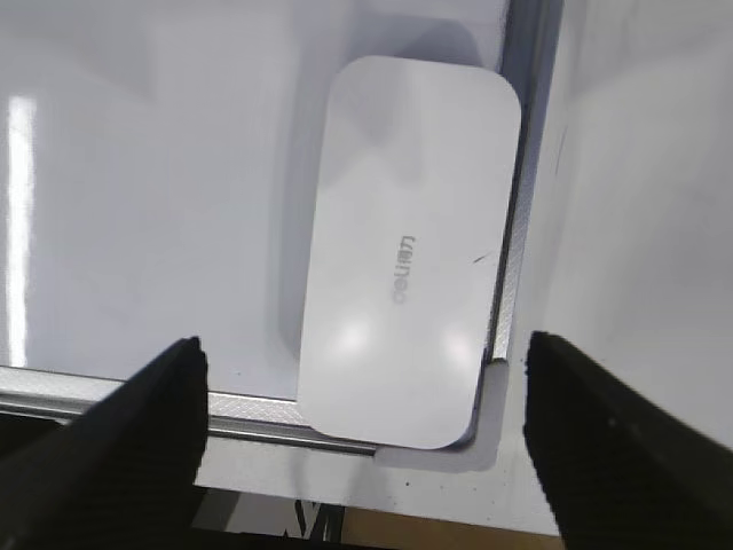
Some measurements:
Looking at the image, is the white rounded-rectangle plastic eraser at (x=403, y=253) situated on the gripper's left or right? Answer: Right
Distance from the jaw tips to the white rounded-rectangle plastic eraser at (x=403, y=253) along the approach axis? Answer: 0.064 metres
